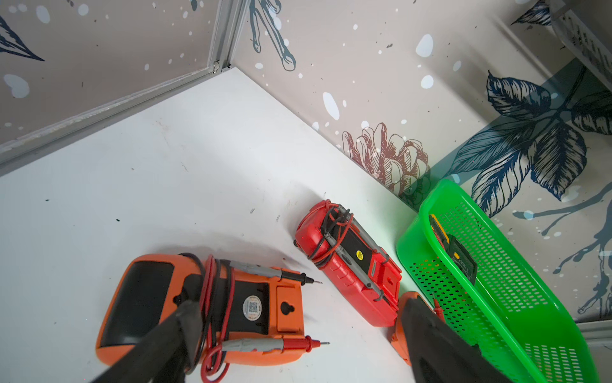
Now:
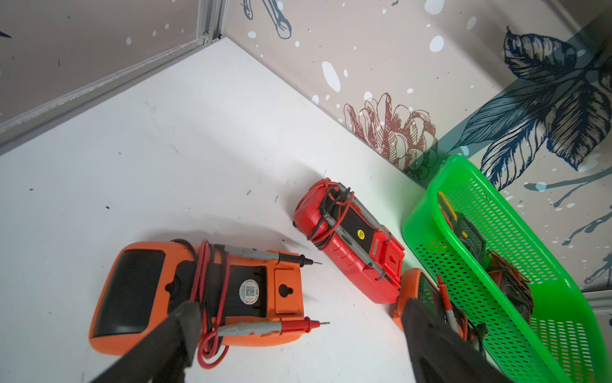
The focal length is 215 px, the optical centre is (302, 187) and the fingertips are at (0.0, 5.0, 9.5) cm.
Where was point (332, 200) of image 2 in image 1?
[333, 220]
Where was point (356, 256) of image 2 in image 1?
[355, 277]
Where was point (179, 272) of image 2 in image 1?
[187, 284]
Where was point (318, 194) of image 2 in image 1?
[319, 214]
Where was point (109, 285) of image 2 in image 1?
[118, 295]
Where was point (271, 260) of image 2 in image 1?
[274, 277]
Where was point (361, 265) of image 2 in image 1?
[360, 286]
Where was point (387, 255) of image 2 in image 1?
[384, 276]
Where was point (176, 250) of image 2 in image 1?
[184, 263]
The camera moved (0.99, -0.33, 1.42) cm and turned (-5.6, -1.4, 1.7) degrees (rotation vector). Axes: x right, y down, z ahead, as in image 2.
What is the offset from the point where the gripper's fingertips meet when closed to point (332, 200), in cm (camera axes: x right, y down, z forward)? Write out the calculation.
Match in image 1: (333, 220)
Lens distortion: small
Corrected for the turn = (333, 220) rotated by (5.6, 1.4, -1.7) degrees = (339, 198)
Shift in x = 339 - 332 = 7 px, too small to triangulate
Depth ~ 27.2 cm
Right of the camera = (x - centre x) * depth / focal length = (332 - 302) * 27.2 / 215 = 3.8 cm
Down from the camera = (y - centre y) * depth / focal length = (200 - 187) * 27.2 / 215 = 1.6 cm
From the fingertips = (right, down, depth) - fingertips = (3.8, 1.6, 27.2) - (0.0, 5.0, 9.5) = (3.8, -3.4, 17.7) cm
Between the fingers? no
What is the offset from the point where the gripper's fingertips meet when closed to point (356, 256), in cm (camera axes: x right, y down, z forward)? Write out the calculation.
Match in image 1: (355, 277)
Lens distortion: small
Corrected for the turn = (355, 277) rotated by (5.6, 1.4, -1.7) degrees = (361, 252)
Shift in x = 361 - 356 = 5 px, too small to triangulate
Depth ~ 26.8 cm
Right of the camera ~ 6.7 cm
Down from the camera ~ 8.1 cm
From the fingertips = (right, down, depth) - fingertips = (6.7, 8.1, 26.8) - (0.0, 5.0, 9.5) = (6.7, 3.1, 17.3) cm
Between the fingers? no
